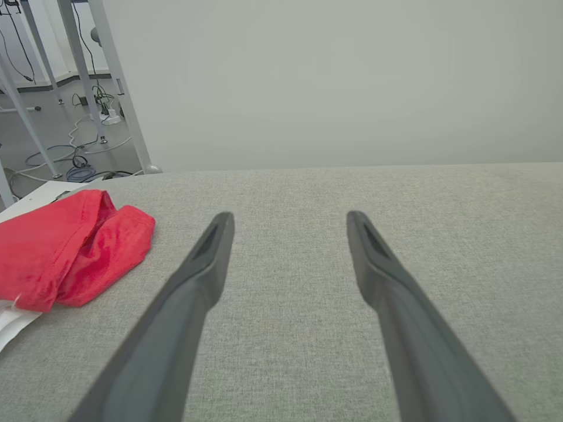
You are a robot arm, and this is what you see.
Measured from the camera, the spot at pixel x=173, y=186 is 41.8 centimetres away.
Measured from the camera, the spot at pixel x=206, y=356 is 21.5 centimetres away.
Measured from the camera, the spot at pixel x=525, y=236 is 30.2 centimetres away.
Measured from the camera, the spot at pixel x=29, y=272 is 22.2 centimetres away.
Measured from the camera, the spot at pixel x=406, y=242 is 29.7 centimetres away.
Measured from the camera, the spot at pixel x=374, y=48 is 53.6 centimetres away.
